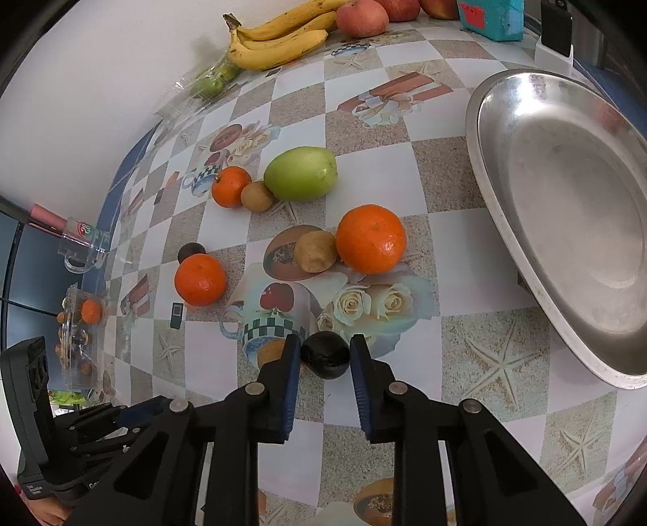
If the screen darkens row by row starting at the bottom, which of the dark fruit at 325,354 or the oranges goes dark first?
The dark fruit
Cropping in from just one edge, from which edge, bottom or top, would the dark fruit at 325,354 survive longer than the oranges?
Top
